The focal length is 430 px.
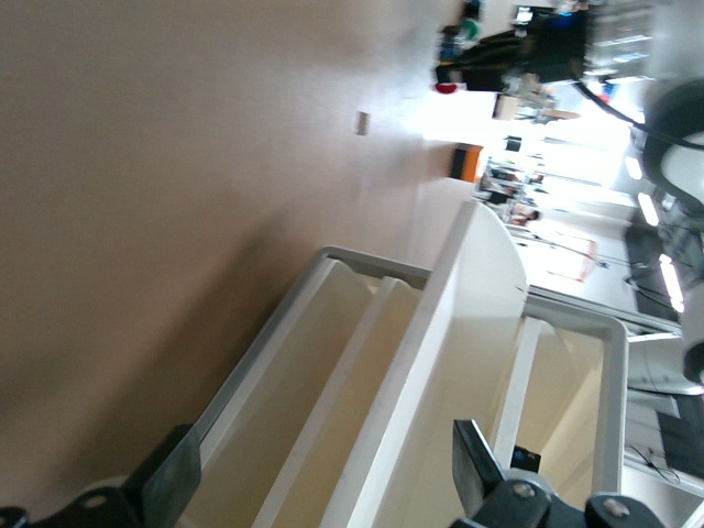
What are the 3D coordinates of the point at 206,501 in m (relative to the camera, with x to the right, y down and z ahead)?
(-0.109, 0.170, 0.309)

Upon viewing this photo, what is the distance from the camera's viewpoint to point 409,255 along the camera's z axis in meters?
0.859

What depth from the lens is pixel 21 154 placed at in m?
0.165

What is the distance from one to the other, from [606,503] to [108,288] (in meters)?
0.225

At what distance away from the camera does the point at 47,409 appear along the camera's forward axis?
0.204 meters

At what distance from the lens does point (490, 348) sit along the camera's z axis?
346mm

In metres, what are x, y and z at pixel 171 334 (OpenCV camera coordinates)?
(-0.117, 0.042, 0.270)

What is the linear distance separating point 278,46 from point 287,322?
0.222m

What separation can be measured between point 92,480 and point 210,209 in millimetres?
171

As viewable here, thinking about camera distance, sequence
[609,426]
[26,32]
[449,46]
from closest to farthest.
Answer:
[26,32], [609,426], [449,46]

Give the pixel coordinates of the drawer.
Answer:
[440,363]

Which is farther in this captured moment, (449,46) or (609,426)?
(449,46)

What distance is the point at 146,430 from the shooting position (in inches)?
10.69

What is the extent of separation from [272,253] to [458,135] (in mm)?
757

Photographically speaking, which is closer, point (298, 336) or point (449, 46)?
point (298, 336)

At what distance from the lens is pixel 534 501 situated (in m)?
0.099

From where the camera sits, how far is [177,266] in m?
0.260

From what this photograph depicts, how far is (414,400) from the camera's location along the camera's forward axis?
244mm
